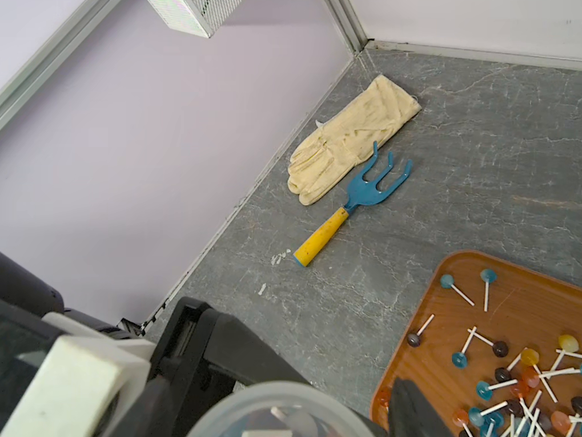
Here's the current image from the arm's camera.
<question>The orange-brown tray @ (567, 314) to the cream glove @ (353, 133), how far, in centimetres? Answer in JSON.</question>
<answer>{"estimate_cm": 38.0}</answer>
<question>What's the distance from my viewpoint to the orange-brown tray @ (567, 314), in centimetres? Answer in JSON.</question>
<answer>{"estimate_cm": 37.0}</answer>
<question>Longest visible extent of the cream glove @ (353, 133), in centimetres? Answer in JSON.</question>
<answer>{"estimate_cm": 24.6}</answer>
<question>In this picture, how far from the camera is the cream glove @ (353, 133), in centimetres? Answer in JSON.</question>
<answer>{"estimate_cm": 65.8}</answer>
